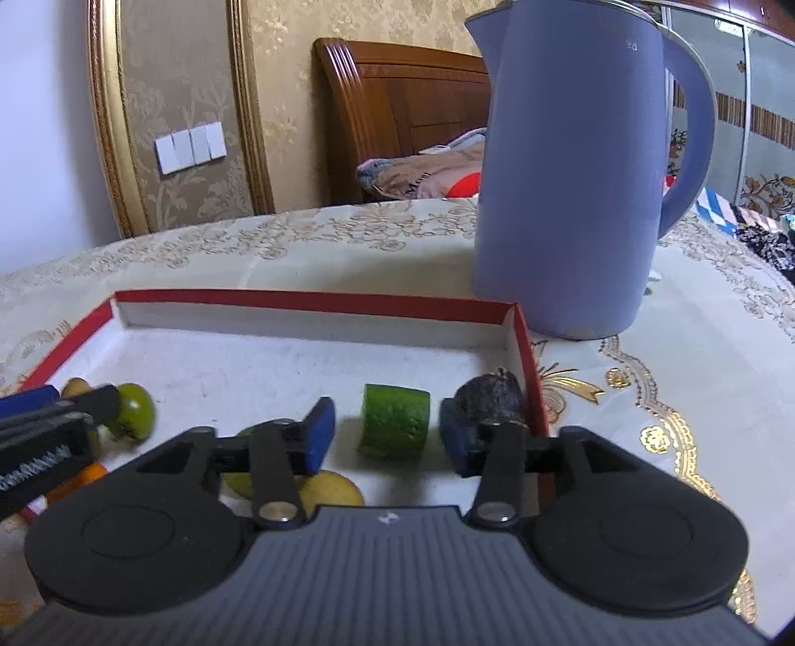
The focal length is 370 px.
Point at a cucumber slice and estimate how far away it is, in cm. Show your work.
Position in the image: (396, 413)
Endpoints: (363, 420), (428, 426)
Size in the image = sqrt((428 - 363)^2 + (426 - 420)^2) = 65 px
Actual size: about 2.6 cm
Depth = focal length * actual size / size in the image = 370 * 2.6 / 65 = 14.8 cm
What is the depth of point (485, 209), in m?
0.263
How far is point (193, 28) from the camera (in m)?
0.585
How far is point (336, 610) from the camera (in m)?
0.037
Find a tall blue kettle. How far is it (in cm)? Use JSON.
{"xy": [575, 211], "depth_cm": 20.2}
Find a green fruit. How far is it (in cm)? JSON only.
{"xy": [133, 422], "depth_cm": 16.1}
